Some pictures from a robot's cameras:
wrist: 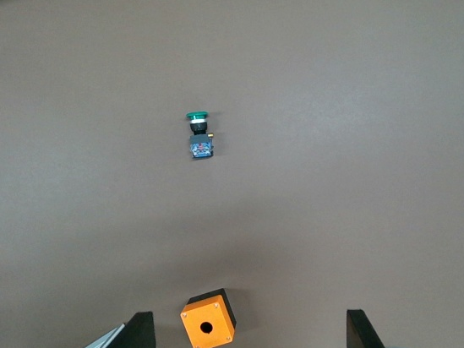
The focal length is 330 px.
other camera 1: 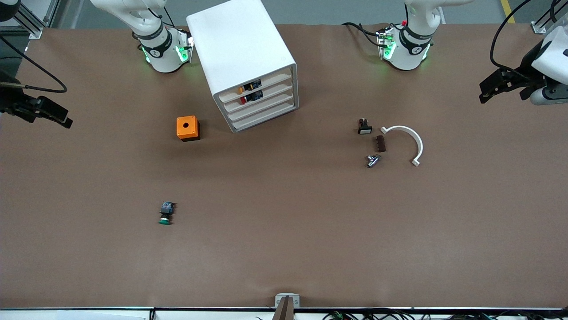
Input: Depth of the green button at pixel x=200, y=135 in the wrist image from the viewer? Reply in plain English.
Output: The depth at the green button at pixel x=200, y=135 in the wrist image is 561 millimeters.
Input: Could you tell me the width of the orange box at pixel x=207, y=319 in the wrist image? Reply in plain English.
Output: Side to side, the width of the orange box at pixel x=207, y=319 in the wrist image is about 85 millimeters.
